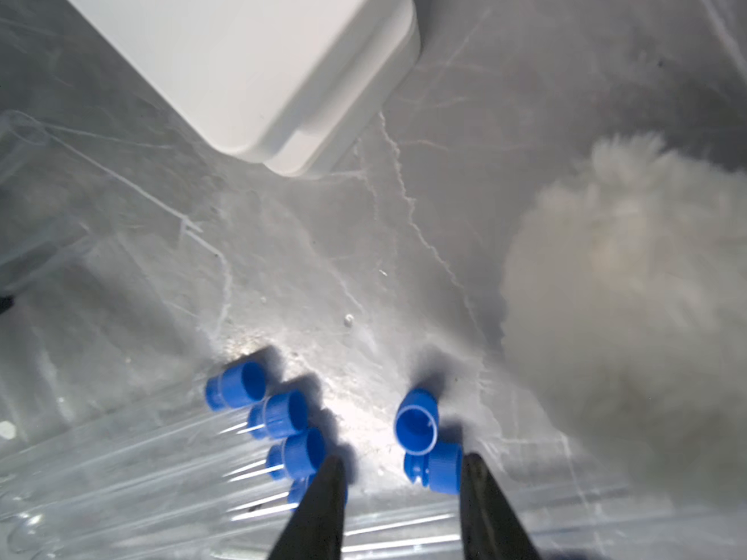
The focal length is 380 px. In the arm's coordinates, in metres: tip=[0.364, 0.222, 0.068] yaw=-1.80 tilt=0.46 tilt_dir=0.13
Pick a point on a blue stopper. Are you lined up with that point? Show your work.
Blue stopper: pixel (416, 415)
Going straight down, the gripper lands at: (411, 410)
Offset right in the picture ≈ 0.001 m
Offset up in the picture ≈ -0.002 m
Picture right, in the arm's axes = (cos(yaw), sin(yaw)) = (cos(-1.80), sin(-1.80)) = (-0.227, -0.974)
Picture up, in the arm's axes = (-sin(yaw), cos(yaw)) = (0.974, -0.227)
Move = offset right × picture right + offset up × picture up = 0.001 × (-0.227, -0.974) + (-0.002) × (0.974, -0.227) = (-0.002, -0.001) m
Goal = tip + move = (0.364, 0.222) + (-0.002, -0.001) = (0.362, 0.221) m
Length of the move = √((-0.002)² + (-0.001)²) = 0.002 m
Lined up (within 0.02 m)? 0.002 < 0.02, so yes
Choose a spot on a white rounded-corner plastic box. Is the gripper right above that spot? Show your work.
White rounded-corner plastic box: pixel (261, 21)
Going straight down, the gripper lands at: (411, 410)
Offset right in the picture ≈ -0.031 m
Offset up in the picture ≈ 0.103 m
Picture right, in the arm's axes = (cos(yaw), sin(yaw)) = (cos(-1.80), sin(-1.80)) = (-0.227, -0.974)
Picture up, in the arm's axes = (-sin(yaw), cos(yaw)) = (0.974, -0.227)
Move = offset right × picture right + offset up × picture up = -0.031 × (-0.227, -0.974) + 0.103 × (0.974, -0.227) = (0.107, 0.007) m
Goal = tip + move = (0.364, 0.222) + (0.107, 0.007) = (0.471, 0.229) m
Length of the move = √(0.107² + 0.007²) = 0.107 m
Lined up (within 0.02 m)? 0.107 ≥ 0.02, so no
